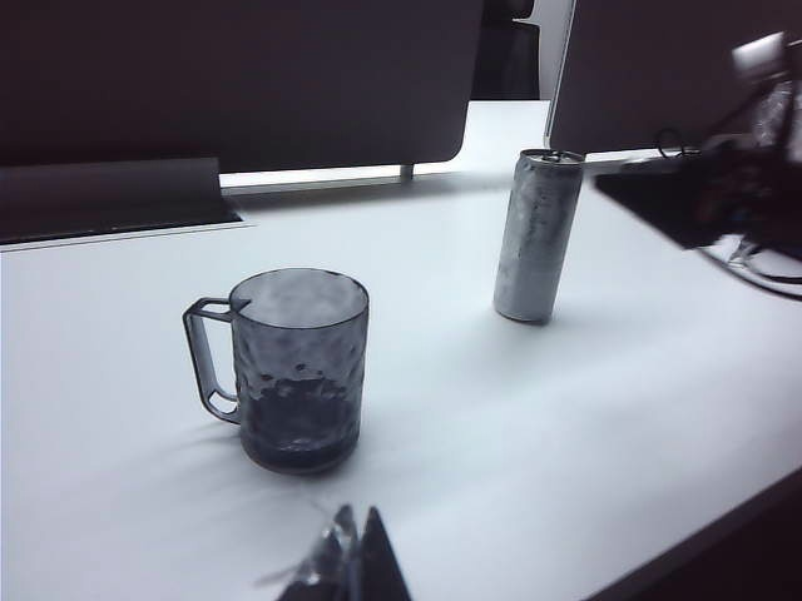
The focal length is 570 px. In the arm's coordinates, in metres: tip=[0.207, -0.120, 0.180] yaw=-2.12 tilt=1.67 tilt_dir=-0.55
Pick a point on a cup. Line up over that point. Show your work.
Cup: at (277, 313)
Spot straight below the gripper: below the image
Offset right in the image ~ -0.072 m
Offset up in the image ~ 0.243 m
Image right, in the arm's axes = (cos(yaw), sin(yaw)) = (cos(-2.12), sin(-2.12)) = (-0.522, -0.853)
Image up, in the arm's axes = (-sin(yaw), cos(yaw)) = (0.853, -0.522)
Move = offset right * image right + offset up * image up = -0.072 * (-0.522, -0.853) + 0.243 * (0.853, -0.522) = (0.245, -0.065) m
New position = tip + move = (0.207, -0.120) + (0.245, -0.065) = (0.452, -0.185) m
Distance to move = sqrt(0.245**2 + (-0.065)**2) = 0.253 m
Lined up to begin with (within 0.02 m)? 0.253 >= 0.02, so no
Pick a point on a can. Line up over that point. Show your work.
Can: at (546, 182)
Spot straight below the gripper: below the image
Offset right in the image ~ 0.115 m
Offset up in the image ~ 0.386 m
Image right, in the arm's axes = (cos(yaw), sin(yaw)) = (cos(-2.12), sin(-2.12)) = (-0.522, -0.853)
Image up, in the arm's axes = (-sin(yaw), cos(yaw)) = (0.853, -0.522)
Move = offset right * image right + offset up * image up = 0.115 * (-0.522, -0.853) + 0.386 * (0.853, -0.522) = (0.269, -0.300) m
New position = tip + move = (0.207, -0.120) + (0.269, -0.300) = (0.476, -0.420) m
Distance to move = sqrt(0.269**2 + (-0.300)**2) = 0.403 m
Lined up to begin with (within 0.02 m)? 0.403 >= 0.02, so no
